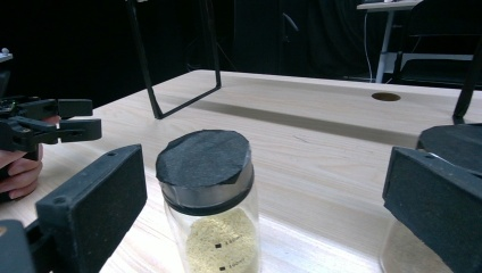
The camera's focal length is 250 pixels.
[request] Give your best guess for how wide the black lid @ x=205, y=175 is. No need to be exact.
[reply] 5 centimetres.
